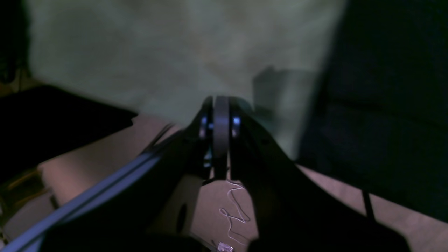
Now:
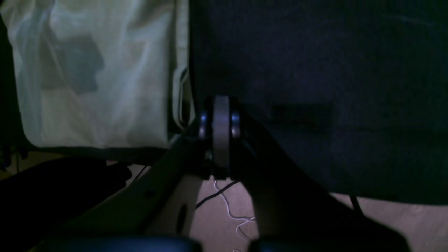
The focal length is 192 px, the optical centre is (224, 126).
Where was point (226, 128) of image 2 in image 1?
moved
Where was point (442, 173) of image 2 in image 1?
out of view
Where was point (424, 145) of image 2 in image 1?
out of view
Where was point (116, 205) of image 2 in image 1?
on the gripper
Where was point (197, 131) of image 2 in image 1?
on the gripper
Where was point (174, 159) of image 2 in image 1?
on the gripper
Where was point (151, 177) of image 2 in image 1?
on the gripper
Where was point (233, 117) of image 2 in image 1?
on the gripper
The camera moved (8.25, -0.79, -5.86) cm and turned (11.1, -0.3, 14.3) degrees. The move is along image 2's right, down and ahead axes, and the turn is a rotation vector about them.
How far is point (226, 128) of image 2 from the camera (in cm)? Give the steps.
Same point in image 1: it moved, so can't triangulate
Estimated depth: about 8.4 cm
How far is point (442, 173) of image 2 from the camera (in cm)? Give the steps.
Same point in image 1: out of view, so can't triangulate
Estimated depth: about 12.4 cm
